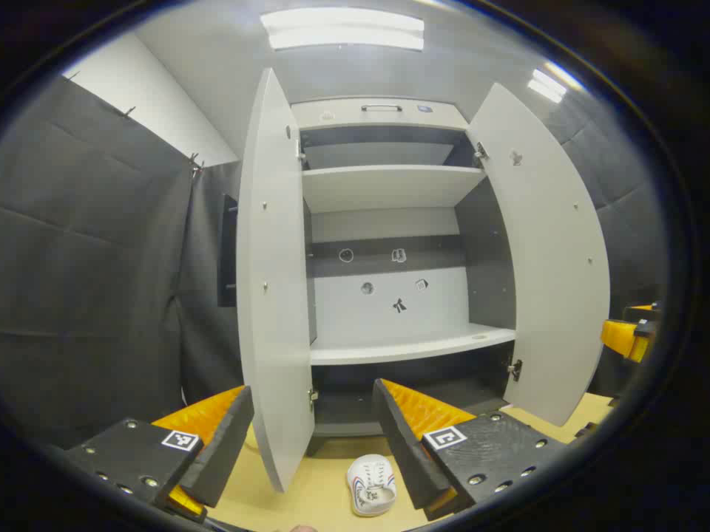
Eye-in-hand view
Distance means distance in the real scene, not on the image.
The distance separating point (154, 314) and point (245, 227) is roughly 90 cm.
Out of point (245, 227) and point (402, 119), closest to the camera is point (245, 227).
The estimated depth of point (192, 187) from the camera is 90 cm.
